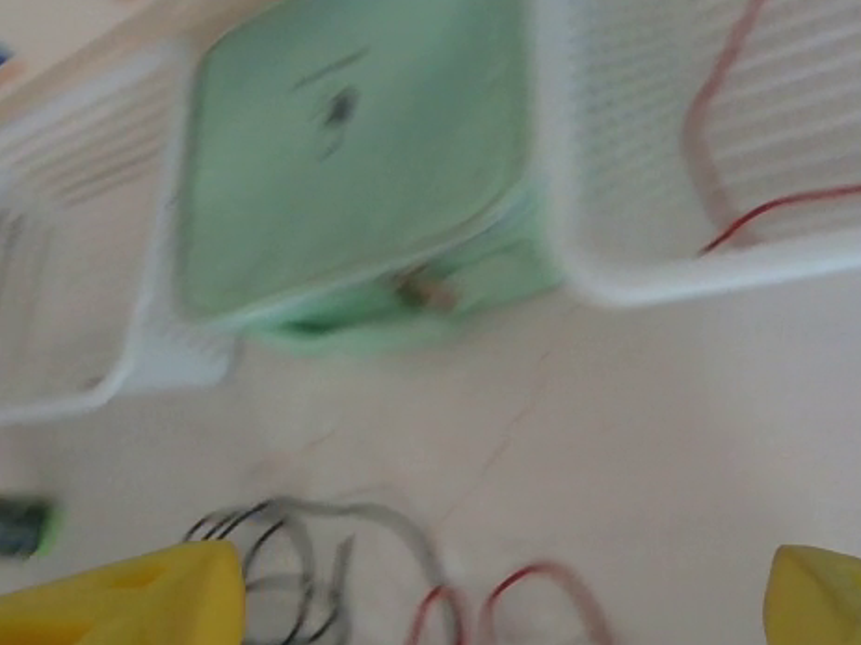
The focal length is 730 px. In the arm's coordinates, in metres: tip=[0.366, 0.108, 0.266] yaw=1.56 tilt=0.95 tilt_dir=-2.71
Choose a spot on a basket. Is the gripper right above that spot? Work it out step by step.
Basket: pixel (852, 90)
Where the gripper would land: (820, 587)
Offset right in the picture ≈ 0.048 m
Offset up in the picture ≈ 0.219 m
Picture right, in the arm's axes = (cos(yaw), sin(yaw)) = (cos(1.56), sin(1.56)) = (0.011, 1.000)
Picture up, in the arm's axes = (-sin(yaw), cos(yaw)) = (-1.000, 0.011)
Move = offset right · picture right + offset up · picture up = 0.048 · (0.011, 1.000) + 0.219 · (-1.000, 0.011) = (-0.218, 0.050) m
Goal = tip + move = (0.366, 0.108) + (-0.218, 0.050) = (0.148, 0.158) m
Length of the move = √((-0.218)² + 0.050²) = 0.224 m
Lined up (within 0.02 m)? 0.224 ≥ 0.02, so no
